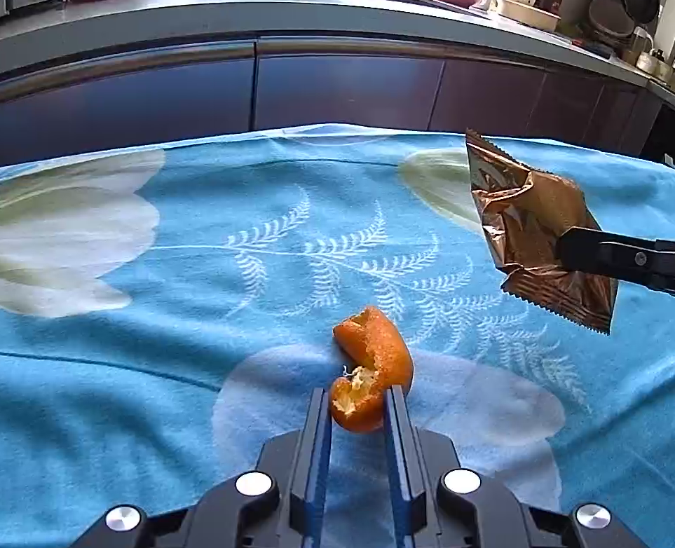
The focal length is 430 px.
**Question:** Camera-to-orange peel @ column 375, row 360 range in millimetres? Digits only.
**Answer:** 141

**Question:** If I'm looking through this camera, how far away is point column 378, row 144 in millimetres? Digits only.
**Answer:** 319

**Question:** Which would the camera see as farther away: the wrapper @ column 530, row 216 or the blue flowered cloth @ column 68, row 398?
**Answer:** wrapper

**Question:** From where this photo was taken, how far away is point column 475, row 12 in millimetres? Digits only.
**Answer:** 1008

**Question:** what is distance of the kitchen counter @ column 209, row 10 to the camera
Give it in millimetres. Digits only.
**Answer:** 430

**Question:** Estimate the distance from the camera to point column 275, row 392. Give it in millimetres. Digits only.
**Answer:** 166

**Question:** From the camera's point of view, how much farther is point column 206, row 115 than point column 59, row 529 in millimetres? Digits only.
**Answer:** 413

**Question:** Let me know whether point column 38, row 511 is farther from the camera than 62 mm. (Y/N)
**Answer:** Y

